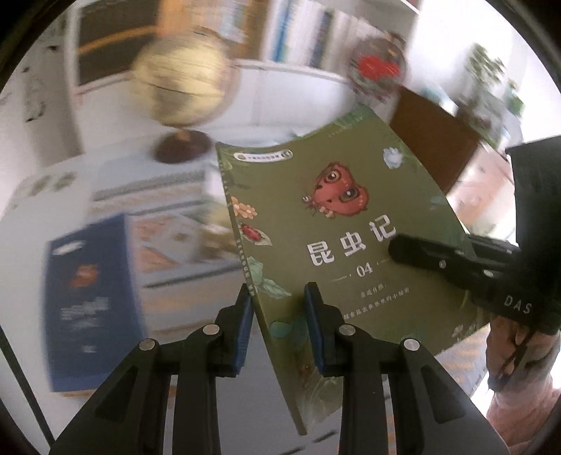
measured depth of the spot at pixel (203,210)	31.3 cm.
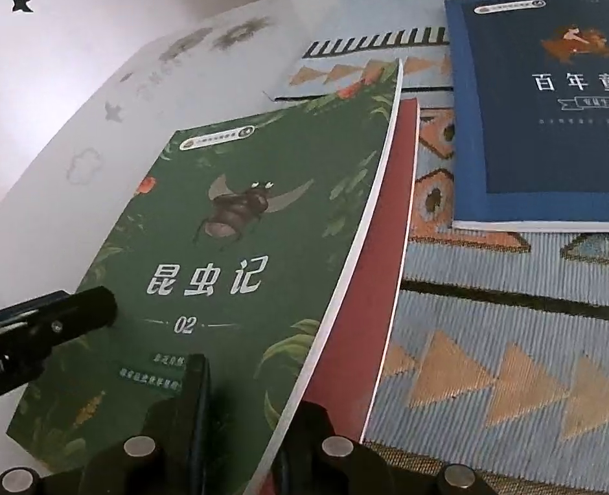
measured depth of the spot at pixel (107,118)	41.4 cm.
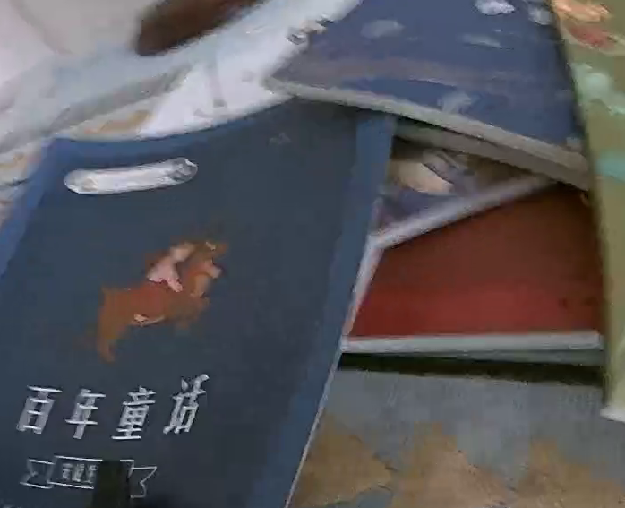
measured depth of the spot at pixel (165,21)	39.9 cm.
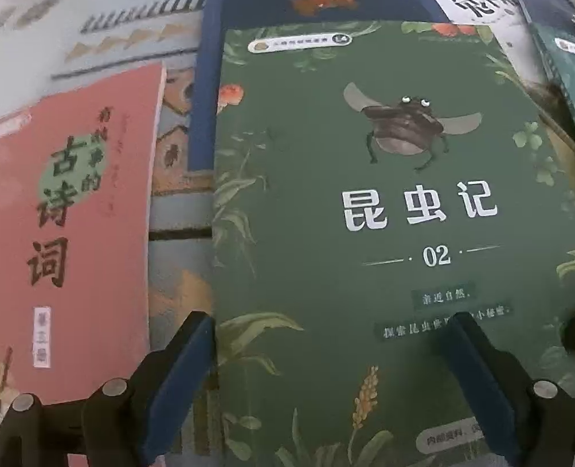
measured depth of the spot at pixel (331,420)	10.5 cm.
